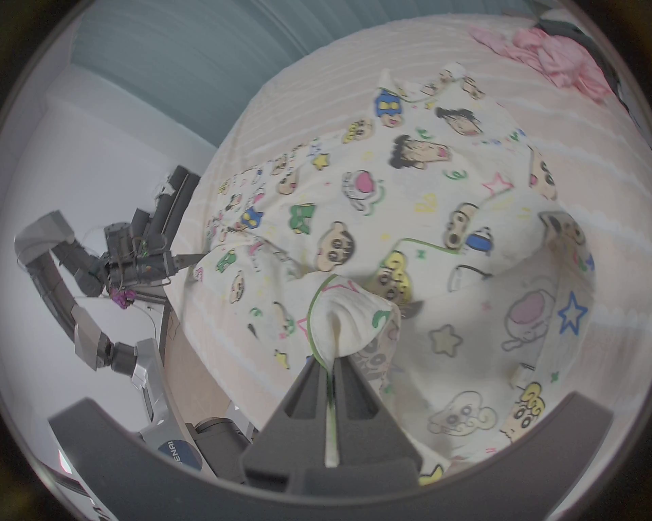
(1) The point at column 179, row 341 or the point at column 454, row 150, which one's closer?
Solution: Should be the point at column 454, row 150.
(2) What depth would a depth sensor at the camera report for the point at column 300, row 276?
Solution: Approximately 176 millimetres.
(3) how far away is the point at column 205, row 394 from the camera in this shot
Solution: The camera is 938 millimetres from the point at column 205, row 394.
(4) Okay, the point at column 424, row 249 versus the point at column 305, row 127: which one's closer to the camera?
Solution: The point at column 424, row 249 is closest.
